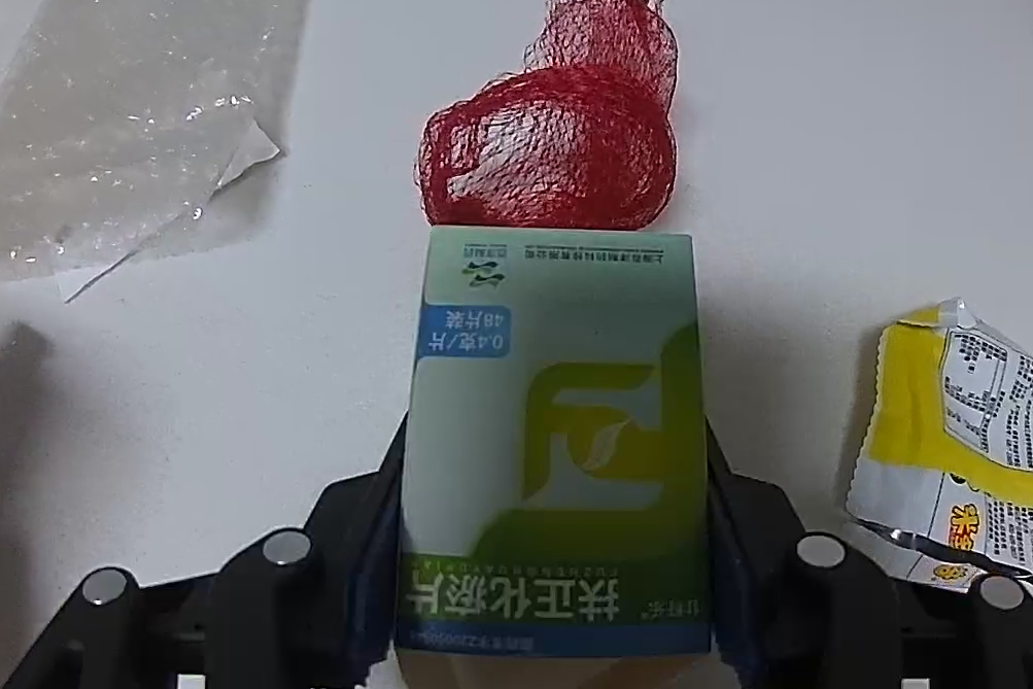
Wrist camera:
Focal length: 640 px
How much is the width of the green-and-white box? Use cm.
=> Roughly 4.6 cm.
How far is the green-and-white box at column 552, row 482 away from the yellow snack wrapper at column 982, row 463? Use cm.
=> Estimated: 13.3 cm.
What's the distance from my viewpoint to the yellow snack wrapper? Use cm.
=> It's roughly 14.4 cm from the lens.
